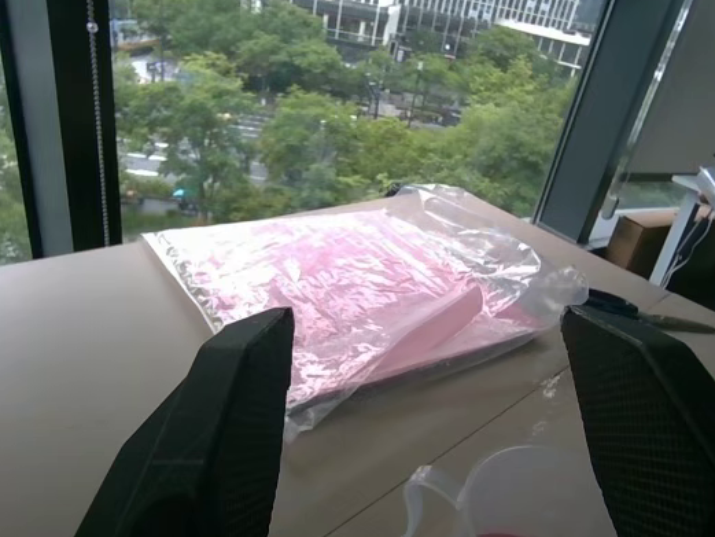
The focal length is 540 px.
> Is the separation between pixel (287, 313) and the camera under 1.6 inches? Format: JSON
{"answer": false}
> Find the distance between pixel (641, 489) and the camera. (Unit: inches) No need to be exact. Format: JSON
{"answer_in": 3}
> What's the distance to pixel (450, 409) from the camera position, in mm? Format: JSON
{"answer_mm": 419}
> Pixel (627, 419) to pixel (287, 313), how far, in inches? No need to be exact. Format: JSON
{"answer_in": 2}
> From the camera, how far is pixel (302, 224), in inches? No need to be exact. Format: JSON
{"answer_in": 25}
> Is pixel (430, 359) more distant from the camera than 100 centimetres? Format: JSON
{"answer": false}
